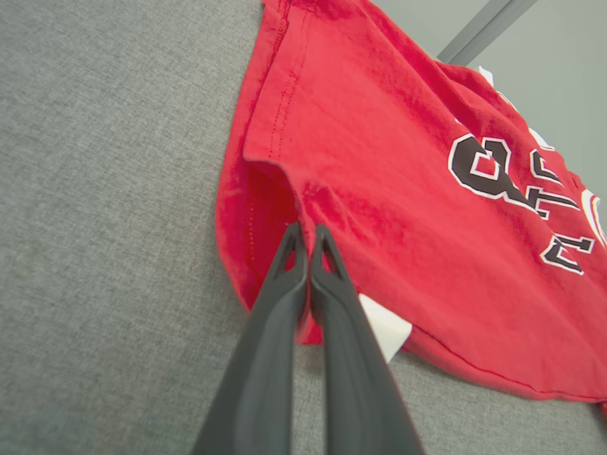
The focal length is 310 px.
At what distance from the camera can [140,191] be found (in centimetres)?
11.0

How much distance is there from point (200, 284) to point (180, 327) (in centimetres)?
1.5

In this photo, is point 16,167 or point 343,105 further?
point 343,105

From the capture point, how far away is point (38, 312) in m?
0.09

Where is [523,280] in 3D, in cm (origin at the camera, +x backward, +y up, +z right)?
(-19.0, -3.3, 13.6)

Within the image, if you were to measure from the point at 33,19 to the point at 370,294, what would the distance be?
7.07 inches

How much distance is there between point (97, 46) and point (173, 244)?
92 millimetres

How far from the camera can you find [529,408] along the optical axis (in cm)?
16.5

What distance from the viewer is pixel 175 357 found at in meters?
0.10

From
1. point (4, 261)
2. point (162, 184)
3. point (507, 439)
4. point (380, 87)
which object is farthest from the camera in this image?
point (380, 87)

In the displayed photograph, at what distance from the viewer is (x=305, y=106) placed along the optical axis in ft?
0.53

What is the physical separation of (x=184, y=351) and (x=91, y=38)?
0.432 ft

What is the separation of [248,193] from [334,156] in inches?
2.16

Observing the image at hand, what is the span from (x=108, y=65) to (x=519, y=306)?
0.24 m

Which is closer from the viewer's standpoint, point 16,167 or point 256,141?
point 16,167

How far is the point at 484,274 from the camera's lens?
17.5 cm

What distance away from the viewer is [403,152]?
7.41 inches

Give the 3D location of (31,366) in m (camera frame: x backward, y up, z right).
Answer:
(-0.082, -0.039, -0.075)

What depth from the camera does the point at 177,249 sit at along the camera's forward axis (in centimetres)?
10.9

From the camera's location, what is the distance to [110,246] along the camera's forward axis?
0.10 m

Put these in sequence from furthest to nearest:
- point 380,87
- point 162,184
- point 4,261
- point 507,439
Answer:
1. point 380,87
2. point 507,439
3. point 162,184
4. point 4,261

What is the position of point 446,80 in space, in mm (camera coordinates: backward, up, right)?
(-227, 110, 107)
